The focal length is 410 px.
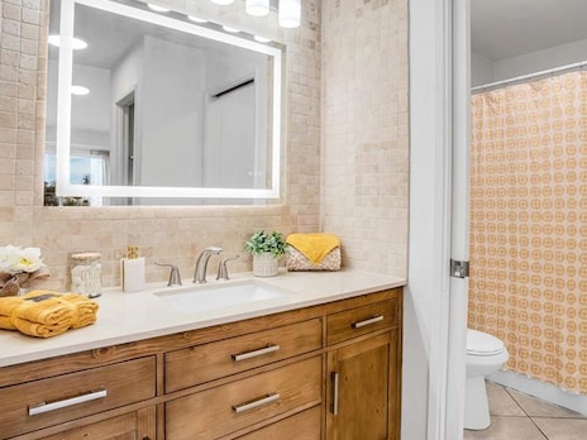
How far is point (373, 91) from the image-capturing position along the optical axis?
1933 millimetres

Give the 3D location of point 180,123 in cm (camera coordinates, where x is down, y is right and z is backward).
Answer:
(-43, -50, -180)

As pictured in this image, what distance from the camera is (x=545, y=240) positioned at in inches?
95.6

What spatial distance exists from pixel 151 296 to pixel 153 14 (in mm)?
1154

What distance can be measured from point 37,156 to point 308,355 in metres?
1.19

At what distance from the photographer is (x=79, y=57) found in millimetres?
1546

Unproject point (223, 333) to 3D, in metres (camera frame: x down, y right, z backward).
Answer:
(0.34, -0.21, -1.26)

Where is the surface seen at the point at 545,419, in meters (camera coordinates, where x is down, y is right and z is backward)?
(1.10, 1.40, -2.29)

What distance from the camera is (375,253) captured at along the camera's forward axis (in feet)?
6.42

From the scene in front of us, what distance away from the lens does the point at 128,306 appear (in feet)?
4.51

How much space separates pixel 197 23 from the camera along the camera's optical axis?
6.00 ft

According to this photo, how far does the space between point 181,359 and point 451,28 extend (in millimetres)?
1610

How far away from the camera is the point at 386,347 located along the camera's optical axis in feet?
5.74

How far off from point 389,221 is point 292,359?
0.78 m

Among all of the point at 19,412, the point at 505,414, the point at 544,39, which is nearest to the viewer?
the point at 19,412

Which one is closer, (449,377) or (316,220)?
(449,377)

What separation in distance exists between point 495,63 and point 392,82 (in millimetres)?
2030

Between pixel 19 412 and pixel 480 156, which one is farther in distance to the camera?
pixel 480 156

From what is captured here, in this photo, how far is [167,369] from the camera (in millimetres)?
1156

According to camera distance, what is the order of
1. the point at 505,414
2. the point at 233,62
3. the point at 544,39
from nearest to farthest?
the point at 233,62 → the point at 505,414 → the point at 544,39

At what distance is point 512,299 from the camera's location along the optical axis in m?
2.60

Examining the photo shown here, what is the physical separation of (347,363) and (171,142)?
117cm

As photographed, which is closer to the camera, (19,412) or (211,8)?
(19,412)
